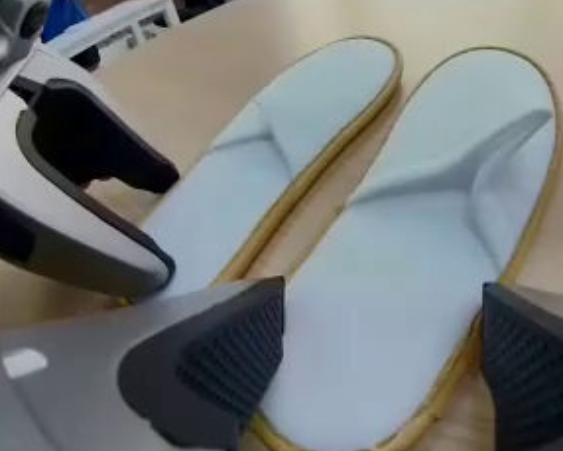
(1) Please report the distance between the lens and the spot at [203, 351]. No need to be exact. Reply in plain English.
Solution: Looking through the camera, the spot at [203, 351] is about 77 mm away.
(2) Check if the spot at [424, 46] is closer to camera than the spot at [156, 166]. Reply YES or NO.
Solution: NO
(3) What's the distance to the spot at [170, 257] from the camera position? No need to be exact. Reply in plain English.
Solution: The spot at [170, 257] appears at a camera distance of 159 mm.
(4) Depth to the spot at [558, 58], please. No need to be exact. Reply in plain English.
Solution: The distance between the lens and the spot at [558, 58] is 162 mm.
(5) How much distance lies between the spot at [156, 166] and the spot at [552, 65], point to point? No need to be exact. Reply in plain English.
Solution: Going straight from the spot at [156, 166] to the spot at [552, 65] covers 327 mm.
(6) Tell me the distance between the spot at [197, 46] and the spot at [203, 351]. No need to be exact. Reply in plain English.
Solution: Taking depth into account, the spot at [197, 46] and the spot at [203, 351] are 455 mm apart.
